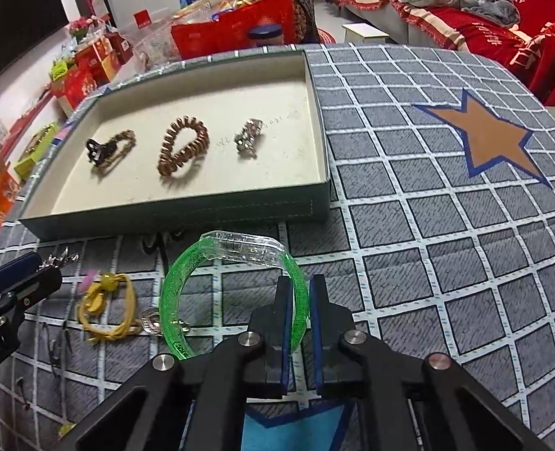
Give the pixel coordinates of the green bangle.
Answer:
(180, 286)

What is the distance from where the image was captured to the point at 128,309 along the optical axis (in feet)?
0.500

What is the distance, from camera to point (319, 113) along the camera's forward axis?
0.191m

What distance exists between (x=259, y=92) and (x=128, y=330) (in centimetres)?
26.0

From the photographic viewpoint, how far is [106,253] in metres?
0.190

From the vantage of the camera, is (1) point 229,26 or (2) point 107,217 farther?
(1) point 229,26

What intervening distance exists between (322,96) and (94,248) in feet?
0.854

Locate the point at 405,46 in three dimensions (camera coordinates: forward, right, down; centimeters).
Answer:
(32.8, 19.3, -27.7)

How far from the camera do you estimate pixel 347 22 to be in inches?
75.10

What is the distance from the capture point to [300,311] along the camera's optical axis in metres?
0.119

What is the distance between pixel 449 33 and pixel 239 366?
1.270 m

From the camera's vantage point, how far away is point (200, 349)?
0.473 ft

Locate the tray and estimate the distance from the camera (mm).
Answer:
(198, 218), 177 mm

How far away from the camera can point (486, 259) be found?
145 mm

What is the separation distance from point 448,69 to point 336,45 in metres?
0.168

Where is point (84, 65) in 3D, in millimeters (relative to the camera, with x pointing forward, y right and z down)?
(1614, -1663, -1303)

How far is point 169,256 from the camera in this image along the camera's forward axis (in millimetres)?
181

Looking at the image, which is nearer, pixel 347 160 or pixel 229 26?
pixel 347 160

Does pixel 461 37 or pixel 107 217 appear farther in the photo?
pixel 461 37
